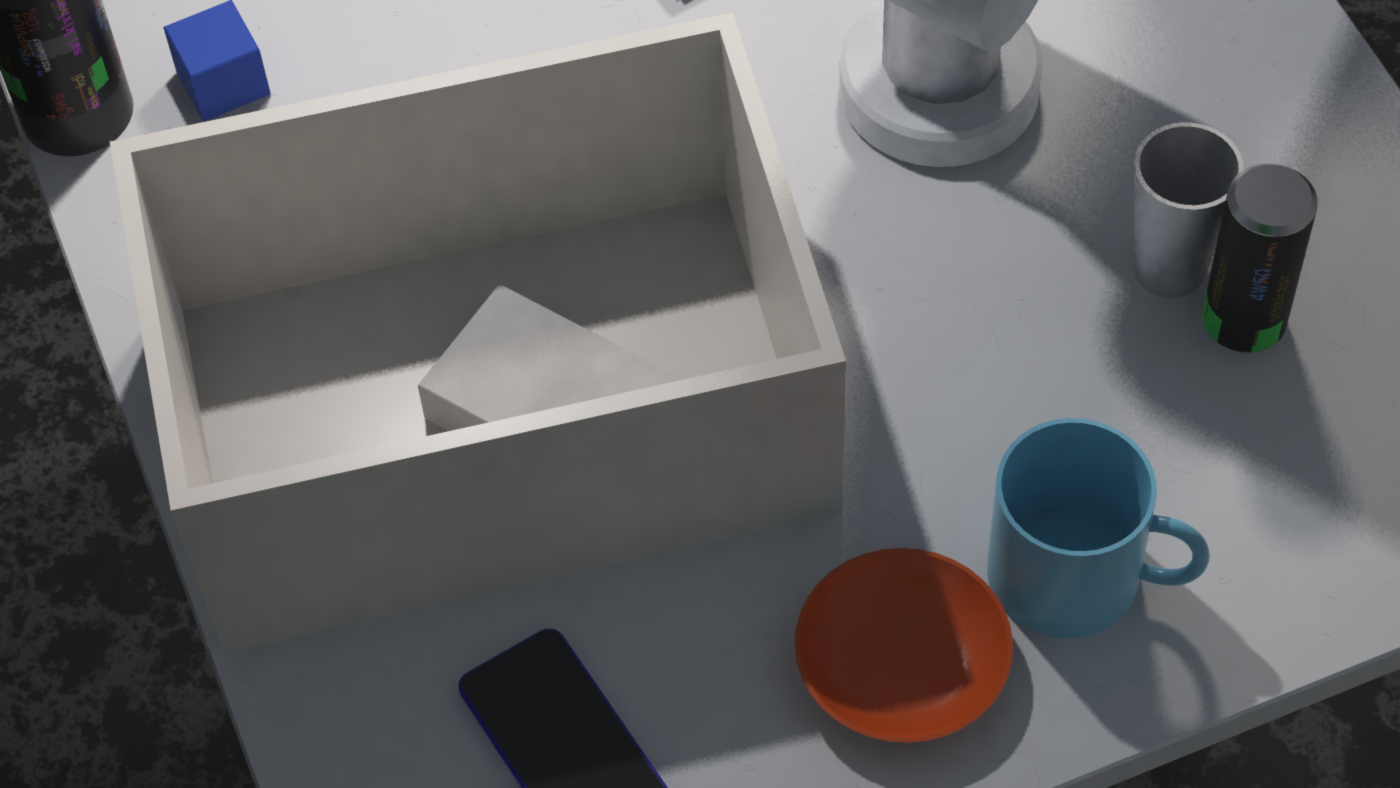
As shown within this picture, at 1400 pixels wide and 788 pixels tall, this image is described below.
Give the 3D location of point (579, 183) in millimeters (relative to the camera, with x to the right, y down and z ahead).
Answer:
(-77, -134, 1818)

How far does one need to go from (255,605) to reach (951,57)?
56.0 centimetres

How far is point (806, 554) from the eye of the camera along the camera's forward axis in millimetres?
1723

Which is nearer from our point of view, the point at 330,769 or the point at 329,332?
the point at 330,769

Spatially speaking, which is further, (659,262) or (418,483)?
(659,262)

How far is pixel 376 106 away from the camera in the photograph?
1.707m

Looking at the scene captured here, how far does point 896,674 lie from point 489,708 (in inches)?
9.39

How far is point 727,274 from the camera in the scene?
1831 millimetres

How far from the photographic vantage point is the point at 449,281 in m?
1.835

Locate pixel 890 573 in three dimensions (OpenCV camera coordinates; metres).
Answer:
(0.113, 0.107, 1.698)

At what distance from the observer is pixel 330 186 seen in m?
1.760

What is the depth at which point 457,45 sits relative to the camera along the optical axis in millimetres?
1942

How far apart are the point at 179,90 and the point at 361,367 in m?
0.266

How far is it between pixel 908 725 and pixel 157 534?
51.97 inches

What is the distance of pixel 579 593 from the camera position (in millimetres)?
1714

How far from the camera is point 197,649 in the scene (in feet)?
8.952

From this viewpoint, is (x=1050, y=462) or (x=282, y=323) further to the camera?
(x=282, y=323)
